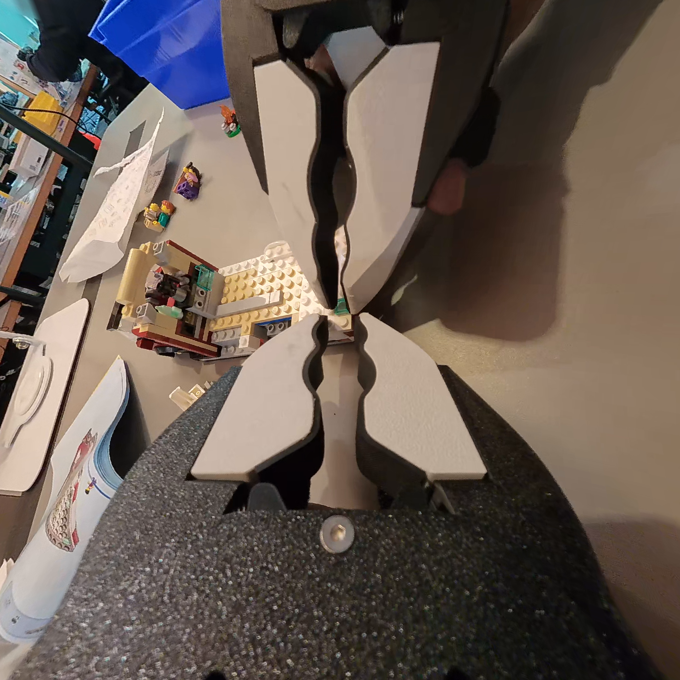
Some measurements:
Which is the more distant of the point at [229, 206] and the point at [20, 413]? the point at [20, 413]
For this image, determine the depth of the point at [158, 448]. about 6.8 cm
farther from camera: the point at [302, 69] or the point at [380, 463]? the point at [302, 69]
Work out how far the point at [381, 335] is from the camera's viewpoint. about 10.9 cm
What depth would a depth sensor at the camera report for the point at [570, 323]? about 11.5 cm
how far is the point at [158, 448] from the point at [380, 463] in real life about 5.3 cm
